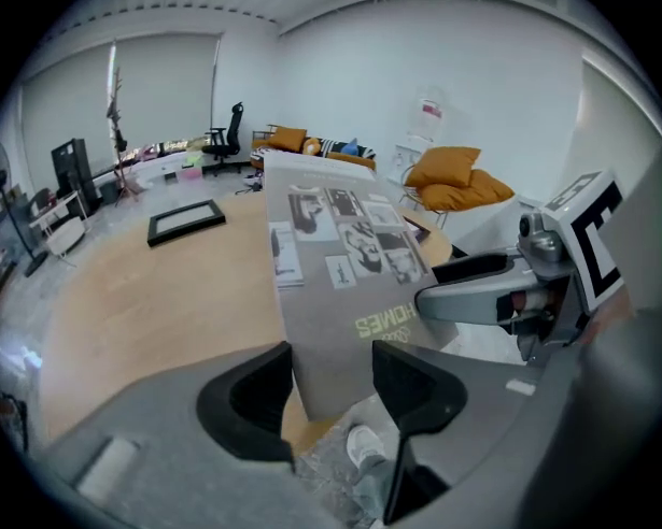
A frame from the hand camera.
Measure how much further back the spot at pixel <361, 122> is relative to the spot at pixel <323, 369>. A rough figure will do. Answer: 1.71 m
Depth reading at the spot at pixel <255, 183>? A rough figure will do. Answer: 1.91 m
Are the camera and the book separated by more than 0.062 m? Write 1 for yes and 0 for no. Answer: 1
